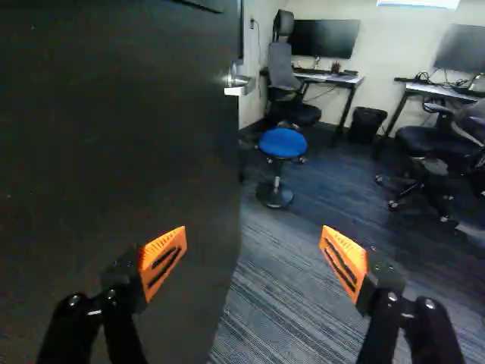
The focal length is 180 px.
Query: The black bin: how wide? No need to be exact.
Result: 1 foot
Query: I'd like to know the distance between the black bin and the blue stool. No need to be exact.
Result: 6 feet
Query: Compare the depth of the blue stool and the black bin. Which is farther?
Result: the black bin
